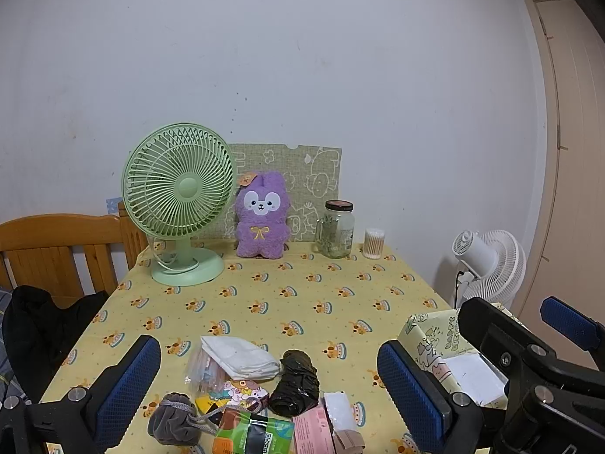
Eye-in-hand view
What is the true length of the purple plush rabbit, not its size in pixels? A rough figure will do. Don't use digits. Twenty-two centimetres.
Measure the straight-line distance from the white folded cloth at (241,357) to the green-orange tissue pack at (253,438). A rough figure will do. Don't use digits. Eleven centimetres.
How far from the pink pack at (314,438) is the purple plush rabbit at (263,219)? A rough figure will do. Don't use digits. Fifty centimetres.
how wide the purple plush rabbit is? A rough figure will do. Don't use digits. Twelve centimetres.
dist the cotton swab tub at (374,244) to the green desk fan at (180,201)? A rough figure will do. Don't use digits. Fifty centimetres.
